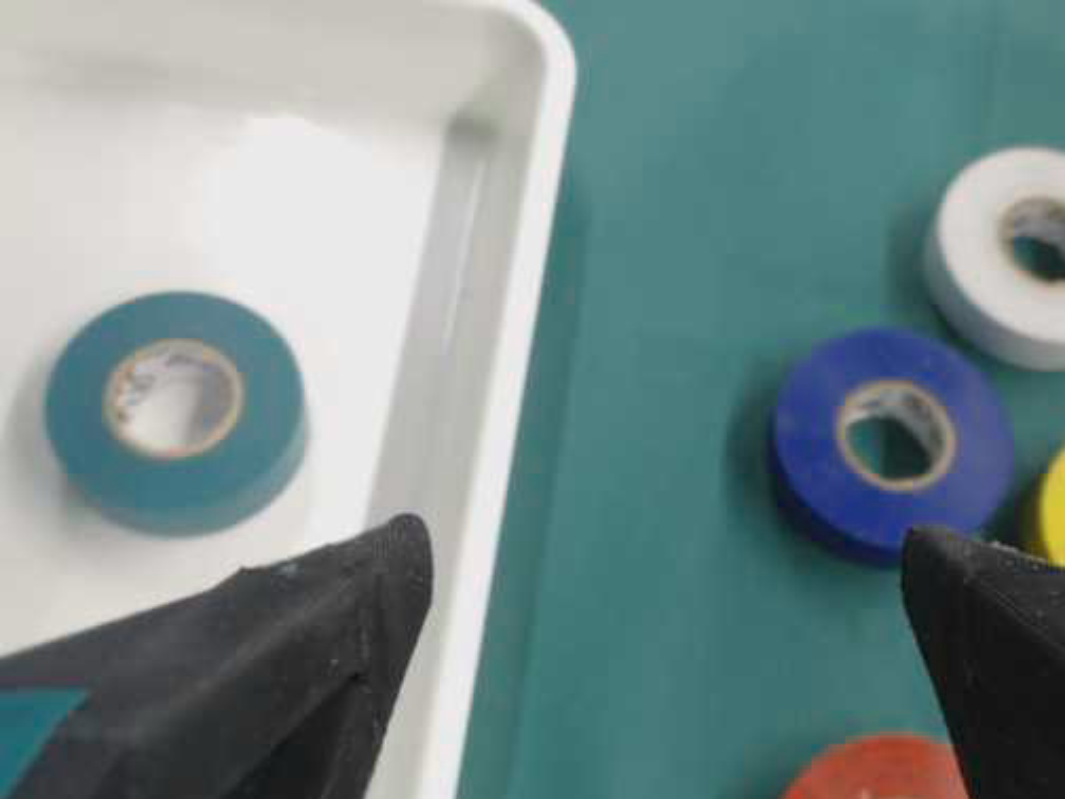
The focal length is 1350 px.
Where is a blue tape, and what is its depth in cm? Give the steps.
Position in the image: (203, 491)
Edges: (47, 414), (303, 414)
Apparent size = 303 - 47 = 256 px
Real size: about 6.9 cm
Distance from the camera = focal length * real size / apparent size = 1350 * 6.9 / 256 = 36.4 cm
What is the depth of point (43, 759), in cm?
9.0
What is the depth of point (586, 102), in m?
0.46
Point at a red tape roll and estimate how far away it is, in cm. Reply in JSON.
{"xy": [880, 781], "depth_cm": 36.6}
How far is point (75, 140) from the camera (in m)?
0.43
